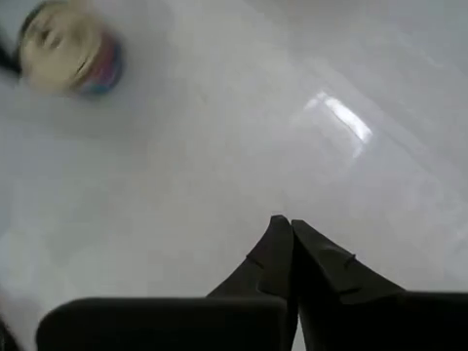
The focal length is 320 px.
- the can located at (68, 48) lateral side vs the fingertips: left
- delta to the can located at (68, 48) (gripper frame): 18.4 cm to the left; 6.5 cm up; 20.7 cm forward
